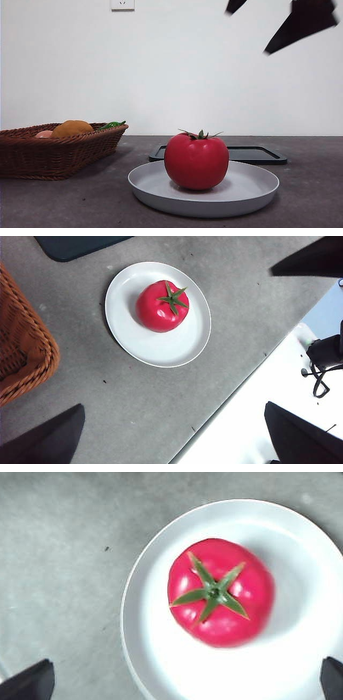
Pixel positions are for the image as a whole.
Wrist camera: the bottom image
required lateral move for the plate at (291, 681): Right
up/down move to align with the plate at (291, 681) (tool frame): Down by 10.2 centimeters
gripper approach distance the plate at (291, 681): 13.2 centimeters
